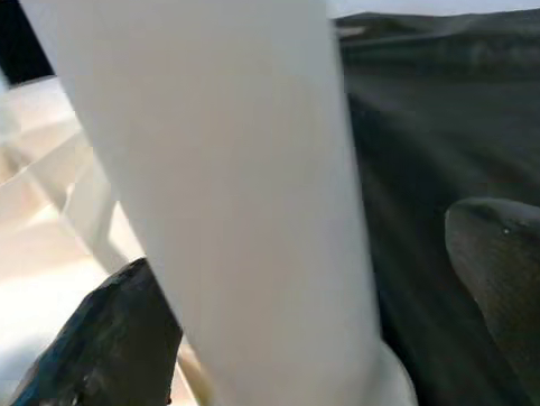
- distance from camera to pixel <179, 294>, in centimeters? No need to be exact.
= 8
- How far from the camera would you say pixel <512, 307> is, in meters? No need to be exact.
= 0.08
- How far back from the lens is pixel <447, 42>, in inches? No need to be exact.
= 18
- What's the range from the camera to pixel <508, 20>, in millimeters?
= 441
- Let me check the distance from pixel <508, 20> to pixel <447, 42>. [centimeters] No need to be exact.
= 6
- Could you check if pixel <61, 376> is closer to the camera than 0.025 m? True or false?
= false
